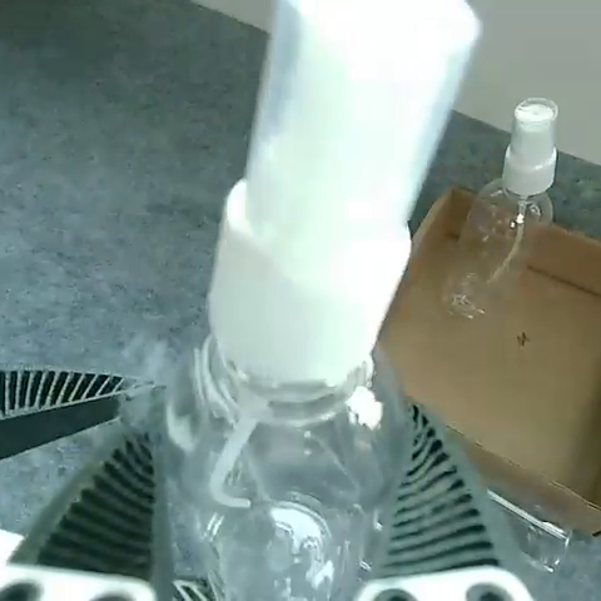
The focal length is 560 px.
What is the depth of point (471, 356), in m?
0.337
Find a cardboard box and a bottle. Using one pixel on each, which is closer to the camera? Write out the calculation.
Cardboard box: at (555, 388), depth ≈ 32.6 cm
Bottle: at (513, 205), depth ≈ 28.1 cm
Comparison: 28.1 < 32.6
Closer to the camera: bottle
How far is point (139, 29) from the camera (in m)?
0.527
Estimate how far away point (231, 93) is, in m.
0.476
